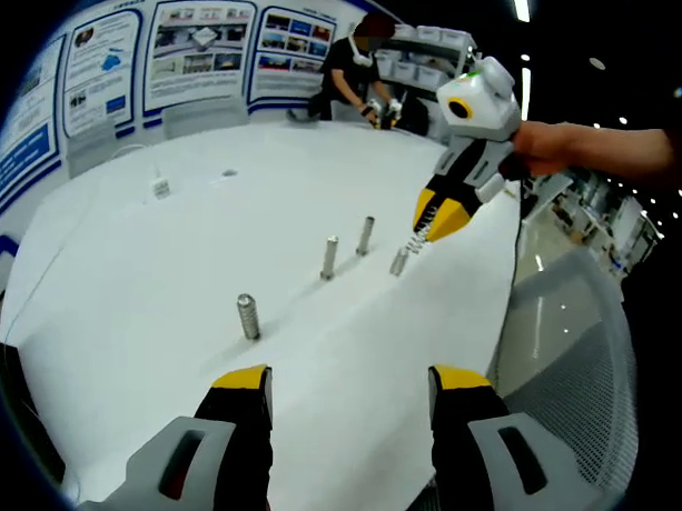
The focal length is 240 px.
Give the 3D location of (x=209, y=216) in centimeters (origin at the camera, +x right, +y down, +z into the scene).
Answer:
(-21.7, -6.6, 34.5)

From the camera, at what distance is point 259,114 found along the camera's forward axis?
198.2 centimetres

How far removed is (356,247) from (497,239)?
1.230 ft

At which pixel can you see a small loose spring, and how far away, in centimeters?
(417, 243), 23.1 centimeters

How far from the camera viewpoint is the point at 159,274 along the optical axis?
236 millimetres

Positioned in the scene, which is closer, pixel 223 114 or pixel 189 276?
pixel 189 276

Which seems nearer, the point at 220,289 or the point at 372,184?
the point at 220,289

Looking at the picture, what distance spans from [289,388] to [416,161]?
907 mm

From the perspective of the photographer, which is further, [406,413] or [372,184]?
[372,184]

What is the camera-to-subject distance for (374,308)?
0.265 meters

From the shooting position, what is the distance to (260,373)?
0.094 meters

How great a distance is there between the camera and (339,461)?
134 millimetres

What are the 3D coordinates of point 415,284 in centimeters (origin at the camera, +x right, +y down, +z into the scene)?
(10.1, 4.0, 30.8)

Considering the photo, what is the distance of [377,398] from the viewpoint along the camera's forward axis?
0.603 feet

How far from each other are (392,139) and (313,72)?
5.833ft

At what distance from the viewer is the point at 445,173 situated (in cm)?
22.0

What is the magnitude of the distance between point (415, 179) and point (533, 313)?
20.07 inches

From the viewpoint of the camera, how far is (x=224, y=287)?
24.8 centimetres
